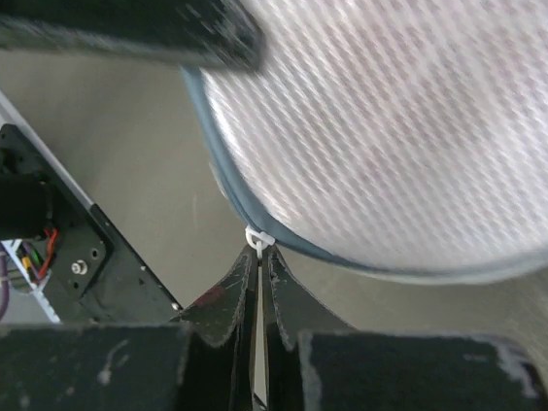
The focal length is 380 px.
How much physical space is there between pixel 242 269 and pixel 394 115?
0.210 ft

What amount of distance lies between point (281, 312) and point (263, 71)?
76mm

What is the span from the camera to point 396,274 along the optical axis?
123 millimetres

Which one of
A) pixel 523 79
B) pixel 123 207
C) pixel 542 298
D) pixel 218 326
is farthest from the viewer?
pixel 123 207

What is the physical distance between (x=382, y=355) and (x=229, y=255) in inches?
10.29

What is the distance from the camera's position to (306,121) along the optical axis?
12.0 centimetres

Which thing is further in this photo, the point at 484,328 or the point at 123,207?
the point at 123,207

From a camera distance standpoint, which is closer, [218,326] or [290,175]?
[218,326]

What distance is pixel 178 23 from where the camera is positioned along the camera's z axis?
0.347 feet

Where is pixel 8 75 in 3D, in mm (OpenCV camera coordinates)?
(-290, -142, 406)

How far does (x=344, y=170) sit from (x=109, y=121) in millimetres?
287

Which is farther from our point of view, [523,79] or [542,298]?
[542,298]

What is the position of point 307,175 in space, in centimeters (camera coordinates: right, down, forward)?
(1.1, -1.0, 12.2)

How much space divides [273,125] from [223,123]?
1.7 cm

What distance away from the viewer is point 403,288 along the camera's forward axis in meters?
0.23

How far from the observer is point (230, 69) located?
0.12m

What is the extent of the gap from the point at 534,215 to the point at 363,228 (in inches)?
1.87

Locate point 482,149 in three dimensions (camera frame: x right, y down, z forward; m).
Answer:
(0.059, -0.016, 0.106)

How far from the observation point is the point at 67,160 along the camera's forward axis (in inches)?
14.45

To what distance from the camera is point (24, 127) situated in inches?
15.46

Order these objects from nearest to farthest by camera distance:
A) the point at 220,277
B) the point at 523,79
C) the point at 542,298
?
the point at 523,79
the point at 542,298
the point at 220,277

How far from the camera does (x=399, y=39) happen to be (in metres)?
0.11

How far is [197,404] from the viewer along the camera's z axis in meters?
0.03
